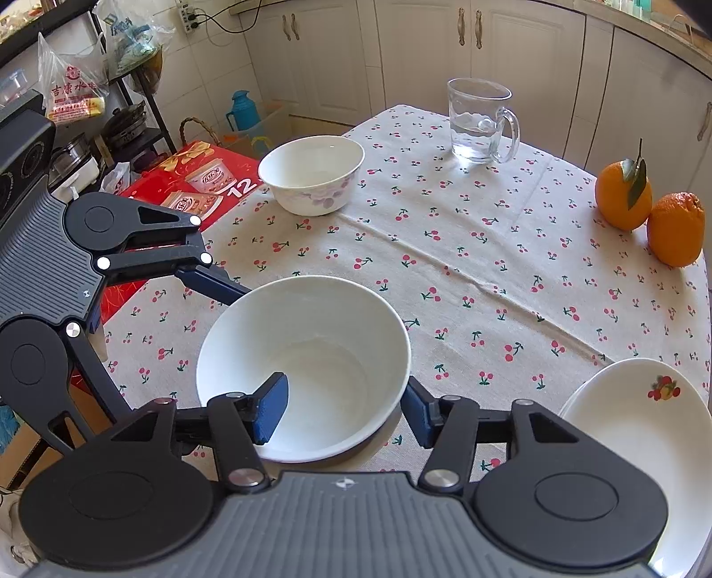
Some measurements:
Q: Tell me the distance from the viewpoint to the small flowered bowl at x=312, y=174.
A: 362 mm
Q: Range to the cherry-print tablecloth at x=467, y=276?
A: 272 mm
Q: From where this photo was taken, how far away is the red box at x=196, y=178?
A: 492 mm
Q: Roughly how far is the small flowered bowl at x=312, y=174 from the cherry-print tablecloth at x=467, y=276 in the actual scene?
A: 212 mm
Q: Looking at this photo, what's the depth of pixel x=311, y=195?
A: 295 mm
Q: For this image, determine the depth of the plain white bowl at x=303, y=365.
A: 175 mm
